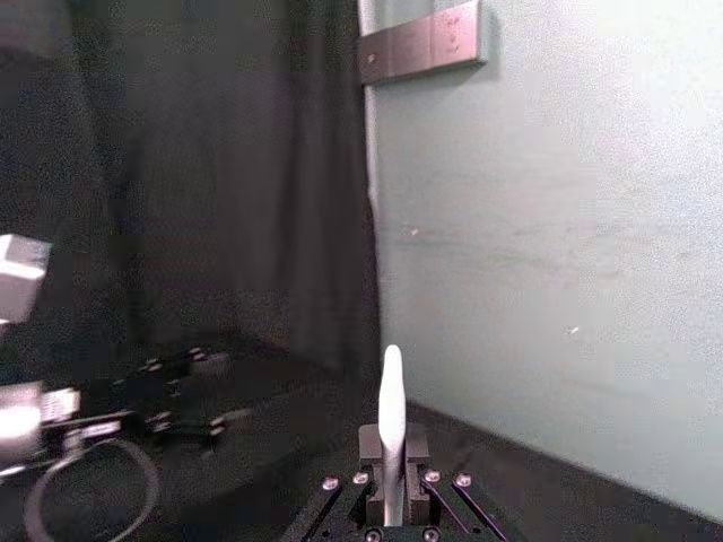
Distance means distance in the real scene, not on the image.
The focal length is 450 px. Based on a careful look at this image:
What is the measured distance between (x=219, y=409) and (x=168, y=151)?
458mm

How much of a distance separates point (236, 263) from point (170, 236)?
0.448 feet

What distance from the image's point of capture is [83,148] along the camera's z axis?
69.6cm

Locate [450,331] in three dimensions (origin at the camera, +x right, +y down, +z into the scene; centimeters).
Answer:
(17.8, 11.9, 88.5)

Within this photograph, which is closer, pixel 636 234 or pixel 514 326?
pixel 636 234

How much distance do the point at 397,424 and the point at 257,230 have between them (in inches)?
30.76

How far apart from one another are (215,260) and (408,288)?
0.394 meters

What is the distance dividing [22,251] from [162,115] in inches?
21.96

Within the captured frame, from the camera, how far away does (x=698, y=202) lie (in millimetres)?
583

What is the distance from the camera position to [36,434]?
0.322 m

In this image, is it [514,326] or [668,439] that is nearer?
[668,439]

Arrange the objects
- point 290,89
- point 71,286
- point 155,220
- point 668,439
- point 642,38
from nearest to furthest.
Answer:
1. point 642,38
2. point 668,439
3. point 71,286
4. point 155,220
5. point 290,89

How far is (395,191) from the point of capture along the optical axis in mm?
916

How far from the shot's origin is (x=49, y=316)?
2.327 feet

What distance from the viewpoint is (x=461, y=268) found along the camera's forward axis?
84.4 centimetres

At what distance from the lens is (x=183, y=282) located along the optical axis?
843mm

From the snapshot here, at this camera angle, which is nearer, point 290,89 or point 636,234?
point 636,234

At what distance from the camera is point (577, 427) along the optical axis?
0.745 m

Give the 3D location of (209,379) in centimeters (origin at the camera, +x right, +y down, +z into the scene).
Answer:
(-22.8, 16.4, 67.1)

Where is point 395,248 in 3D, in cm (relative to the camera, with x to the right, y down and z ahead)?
(7.5, -4.8, 94.3)

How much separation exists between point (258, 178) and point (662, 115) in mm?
661

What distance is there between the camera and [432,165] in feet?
2.775

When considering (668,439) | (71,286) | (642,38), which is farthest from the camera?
(71,286)
